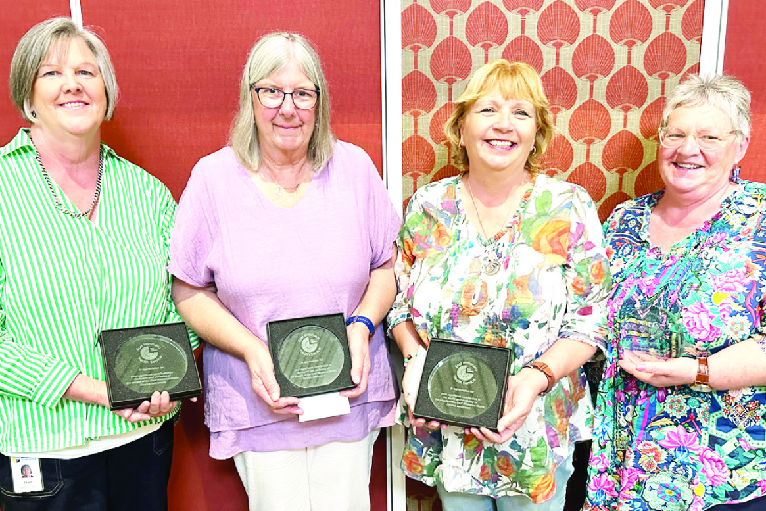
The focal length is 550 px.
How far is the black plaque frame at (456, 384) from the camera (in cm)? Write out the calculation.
Endpoints: (420, 377), (506, 391)
Actual span ≈ 23.0 cm
Span in pixels = √((506 - 420)² + (391 - 377)²) = 87 px
Depth = focal length · actual span / span in pixels = 550 · 23.0 / 87 = 145.4 cm
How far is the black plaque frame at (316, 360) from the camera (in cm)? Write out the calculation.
Endpoints: (303, 317), (316, 395)
Actual span ≈ 22.2 cm
Span in pixels = √((316 - 303)² + (395 - 317)²) = 79 px
Depth = focal length · actual span / span in pixels = 550 · 22.2 / 79 = 154.6 cm
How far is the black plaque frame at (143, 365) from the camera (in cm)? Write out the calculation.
Endpoints: (104, 371), (193, 356)
Actual span ≈ 24.4 cm
Span in pixels = √((193 - 104)² + (371 - 356)²) = 90 px
Depth = focal length · actual span / span in pixels = 550 · 24.4 / 90 = 149.1 cm
